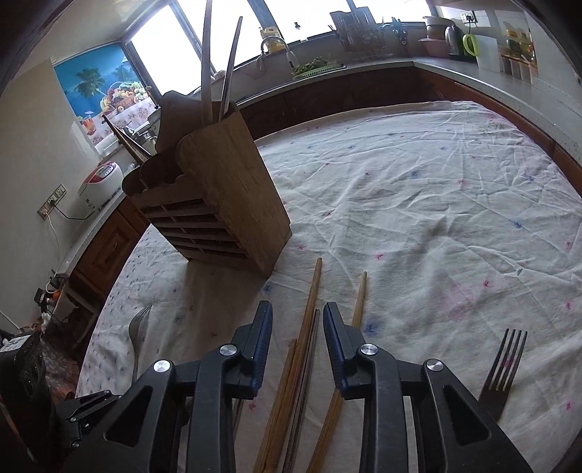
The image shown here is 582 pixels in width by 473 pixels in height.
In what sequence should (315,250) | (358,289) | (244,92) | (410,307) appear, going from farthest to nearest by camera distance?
1. (244,92)
2. (315,250)
3. (358,289)
4. (410,307)

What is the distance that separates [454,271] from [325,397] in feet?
0.419

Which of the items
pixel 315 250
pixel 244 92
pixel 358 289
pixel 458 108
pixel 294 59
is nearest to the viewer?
pixel 358 289

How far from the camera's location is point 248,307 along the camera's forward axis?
0.188 metres

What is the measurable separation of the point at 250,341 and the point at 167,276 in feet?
0.779

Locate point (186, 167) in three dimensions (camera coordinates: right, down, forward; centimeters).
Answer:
(-6.8, -5.1, 12.1)

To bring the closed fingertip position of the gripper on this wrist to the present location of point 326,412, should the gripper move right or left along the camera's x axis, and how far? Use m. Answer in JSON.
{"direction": "right", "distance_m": 0.018}

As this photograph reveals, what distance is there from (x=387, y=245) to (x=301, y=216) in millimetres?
102

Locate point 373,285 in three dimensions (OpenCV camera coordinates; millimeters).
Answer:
(58, 27, 160)

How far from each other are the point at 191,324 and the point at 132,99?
2357mm

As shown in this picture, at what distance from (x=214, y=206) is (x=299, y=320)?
0.104 meters

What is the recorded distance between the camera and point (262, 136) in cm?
119.3

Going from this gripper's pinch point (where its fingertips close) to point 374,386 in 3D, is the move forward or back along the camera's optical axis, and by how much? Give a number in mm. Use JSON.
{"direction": "back", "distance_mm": 70}

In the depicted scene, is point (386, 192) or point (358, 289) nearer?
point (358, 289)

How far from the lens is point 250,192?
171 mm

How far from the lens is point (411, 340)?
12.3cm

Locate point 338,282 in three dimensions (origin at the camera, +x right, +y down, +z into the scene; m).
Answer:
(0.034, 0.026, 0.172)

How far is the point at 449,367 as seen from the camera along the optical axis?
3.92 inches

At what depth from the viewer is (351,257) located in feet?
0.602

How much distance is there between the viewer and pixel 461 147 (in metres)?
0.222

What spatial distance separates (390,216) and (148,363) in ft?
0.965

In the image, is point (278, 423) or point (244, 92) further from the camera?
point (244, 92)

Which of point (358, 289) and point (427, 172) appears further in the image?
point (427, 172)

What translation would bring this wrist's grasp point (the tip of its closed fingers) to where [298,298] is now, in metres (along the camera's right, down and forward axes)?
(0.001, 0.003, 0.048)

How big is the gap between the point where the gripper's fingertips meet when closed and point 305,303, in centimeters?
4.3

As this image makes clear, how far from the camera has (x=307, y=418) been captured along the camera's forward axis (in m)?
0.112

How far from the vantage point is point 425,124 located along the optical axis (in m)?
0.292
